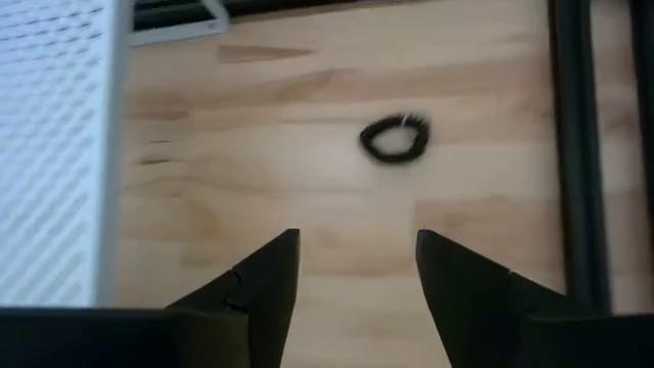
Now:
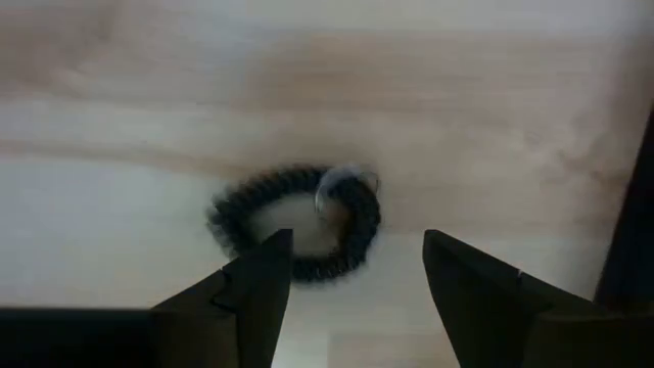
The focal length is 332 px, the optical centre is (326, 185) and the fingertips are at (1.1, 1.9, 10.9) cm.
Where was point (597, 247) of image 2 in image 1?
[550, 147]
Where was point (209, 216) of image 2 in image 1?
[357, 139]
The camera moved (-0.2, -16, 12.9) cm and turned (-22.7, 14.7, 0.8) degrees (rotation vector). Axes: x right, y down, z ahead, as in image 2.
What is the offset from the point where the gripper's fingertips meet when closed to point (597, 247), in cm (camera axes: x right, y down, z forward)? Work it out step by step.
In image 1: (550, 147)
Lens distortion: small
Without the rotation = (550, 147) rotated by (22.7, -14.7, -0.8) degrees = (460, 12)
Shift in y = 12 − 247 = -235 px
Pixels from centre = 12 − 185 = -173 px
Depth = (focal length × move down − pixels from centre × move ahead) / shift = (332 × (-16) − (-173) × 12.9) / (-235) = (-5312 − (-2231.7)) / (-235) = -3080.3 / (-235) = 13.1 cm
Right of the camera = (x − centre x) × depth / focal length = (597 − 326) × 13.1 / 332 = 10.7 cm
Down from the camera = (y − centre y) × depth / focal length = (247 − 185) × 13.1 / 332 = 2.4 cm
Offset = (right, down, depth) − fingertips = (10.7, 2.4, 13.1) − (1.1, 1.9, 10.9) = (9.6, 0.5, 2.2) cm
Is that point where the fingertips would close? no
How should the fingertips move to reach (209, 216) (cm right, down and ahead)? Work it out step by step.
In image 1: (357, 139)
Lens distortion: small
Without the rotation = (357, 139) rotated by (22.7, -14.7, -0.8) degrees = (266, -13)
Shift in y = -13 − 216 = -229 px
Pixels from centre = -13 − 185 = -198 px
Depth = (focal length × move down − pixels from centre × move ahead) / shift = (332 × (-16) − (-198) × 12.9) / (-229) = (-5312 − (-2554.2)) / (-229) = -2757.8 / (-229) = 12.0 cm
Right of the camera = (x − centre x) × depth / focal length = (209 − 326) × 12.0 / 332 = -4.2 cm
Down from the camera = (y − centre y) × depth / focal length = (216 − 185) × 12.0 / 332 = 1.1 cm
Offset = (right, down, depth) − fingertips = (-4.2, 1.1, 12.0) − (1.1, 1.9, 10.9) = (-5.3, -0.8, 1.1) cm
Is that point where the fingertips would close? no
